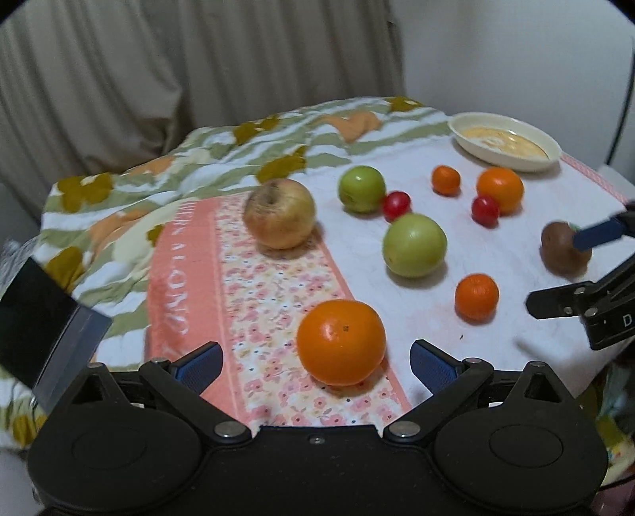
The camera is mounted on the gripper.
what is distance between the spot at pixel (326, 69) and the spot at pixel (504, 345)
Options: 40.2 centimeters | 20.5 centimeters | 153.7 centimeters | 78.6 centimeters
153.7 centimeters
What distance separates the spot at pixel (250, 104) from the camera?
Options: 89.8 centimeters | 180.8 centimeters | 63.3 centimeters | 127.4 centimeters
127.4 centimeters
What's the straight distance from the spot at pixel (158, 121) over to the spot at pixel (250, 104)?
Options: 22.0 centimeters | 46.8 centimeters | 10.3 centimeters | 99.5 centimeters
46.8 centimeters
How far away from the viewer does the spot at pixel (78, 402) sit?
Options: 6.5 centimeters | 3.2 centimeters
6.5 centimeters
From the camera, how far is the spot at pixel (504, 345)?
Options: 9.6 centimeters | 18.9 centimeters
18.9 centimeters
